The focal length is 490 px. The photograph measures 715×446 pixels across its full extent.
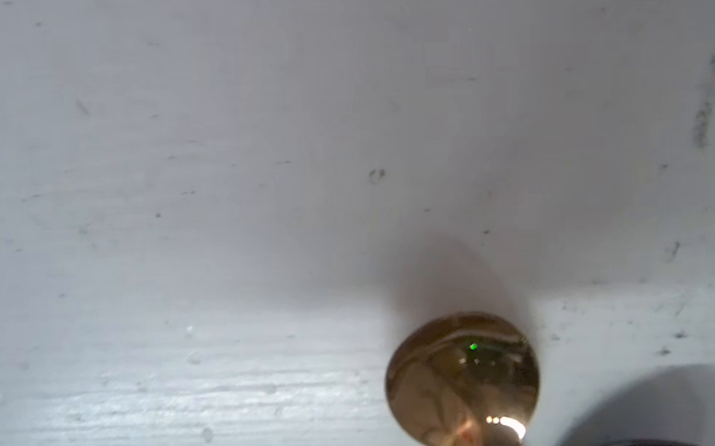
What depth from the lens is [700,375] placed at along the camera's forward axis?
0.133 m

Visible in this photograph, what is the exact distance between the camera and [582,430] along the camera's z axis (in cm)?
13.7

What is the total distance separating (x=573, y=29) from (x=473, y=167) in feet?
0.121

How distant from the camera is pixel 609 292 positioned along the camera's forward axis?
0.128 m

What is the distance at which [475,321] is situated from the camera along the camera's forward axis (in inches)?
5.01

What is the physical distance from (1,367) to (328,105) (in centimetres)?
10.6

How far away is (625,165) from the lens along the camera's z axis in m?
0.121

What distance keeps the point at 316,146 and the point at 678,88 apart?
0.089 metres

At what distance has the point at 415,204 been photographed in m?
0.123

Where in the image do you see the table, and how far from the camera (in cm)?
(209, 113), 11.7 cm

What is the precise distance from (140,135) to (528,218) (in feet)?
0.316

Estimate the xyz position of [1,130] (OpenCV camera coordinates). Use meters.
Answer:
(-0.082, -0.020, 0.116)

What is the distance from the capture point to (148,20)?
112 millimetres

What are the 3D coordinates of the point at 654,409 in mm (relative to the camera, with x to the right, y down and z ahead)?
(85, 50, 136)

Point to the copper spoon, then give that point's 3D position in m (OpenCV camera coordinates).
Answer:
(464, 390), at (0.027, 0.040, 0.122)

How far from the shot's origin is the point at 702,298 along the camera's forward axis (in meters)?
0.129
